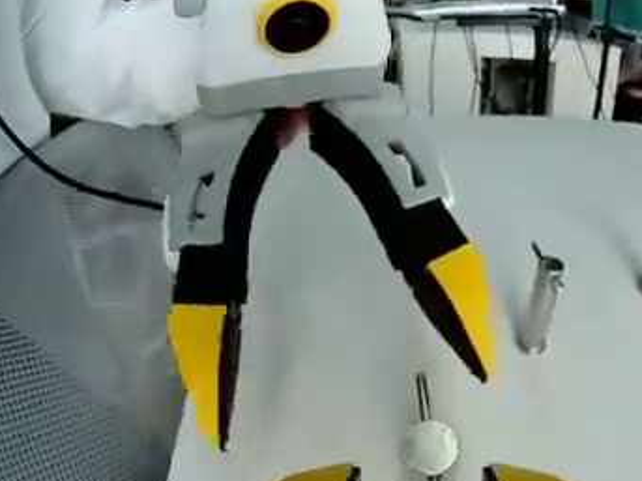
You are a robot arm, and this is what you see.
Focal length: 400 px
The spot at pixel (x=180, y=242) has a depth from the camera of 5.4 inches.
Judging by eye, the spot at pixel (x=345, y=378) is 8.3 inches from the camera.
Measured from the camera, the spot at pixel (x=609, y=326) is 7.8 inches away.
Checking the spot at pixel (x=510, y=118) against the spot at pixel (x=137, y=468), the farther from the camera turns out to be the spot at pixel (x=510, y=118).
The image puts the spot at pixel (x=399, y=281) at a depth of 10.7 inches.
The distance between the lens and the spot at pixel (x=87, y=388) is 8.2 inches.
